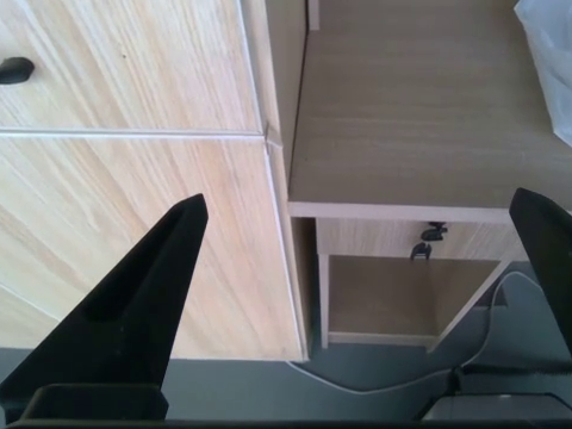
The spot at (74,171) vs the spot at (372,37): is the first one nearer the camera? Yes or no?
Yes.
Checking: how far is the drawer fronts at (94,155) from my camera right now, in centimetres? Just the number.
36.1
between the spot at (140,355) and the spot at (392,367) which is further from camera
spot at (392,367)
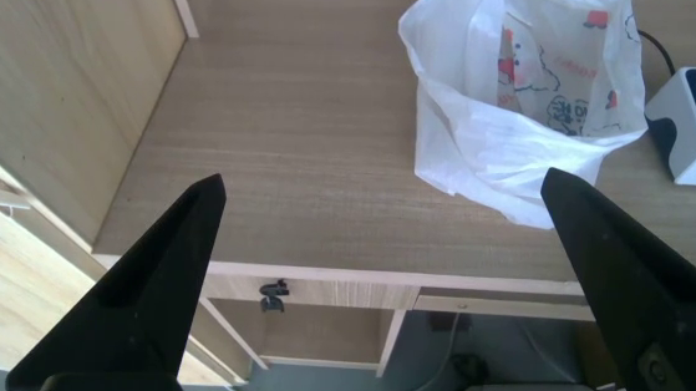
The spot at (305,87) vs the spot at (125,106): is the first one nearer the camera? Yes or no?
No.
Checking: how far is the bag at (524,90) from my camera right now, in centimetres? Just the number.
48.9
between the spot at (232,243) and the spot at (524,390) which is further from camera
spot at (524,390)
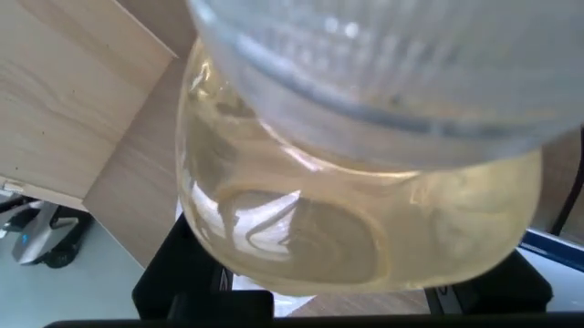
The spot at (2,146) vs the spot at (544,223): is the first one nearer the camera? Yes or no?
No.
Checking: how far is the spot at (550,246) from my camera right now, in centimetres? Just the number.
21.0
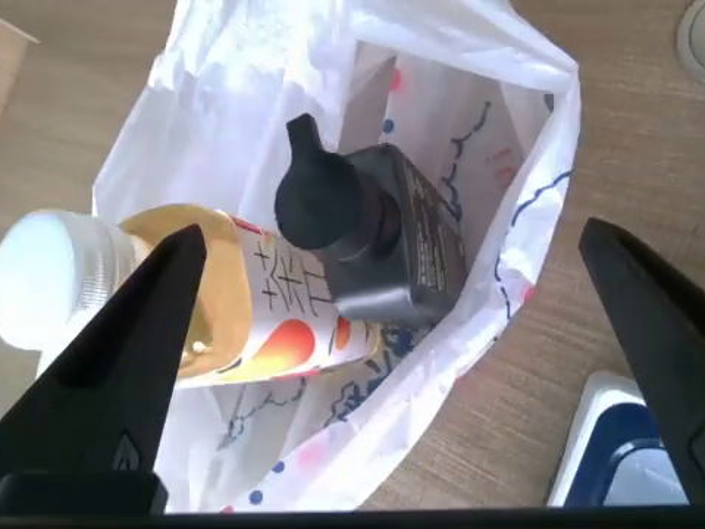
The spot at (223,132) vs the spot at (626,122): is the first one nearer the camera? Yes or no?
No.
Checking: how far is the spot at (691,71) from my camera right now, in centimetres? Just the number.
21.3
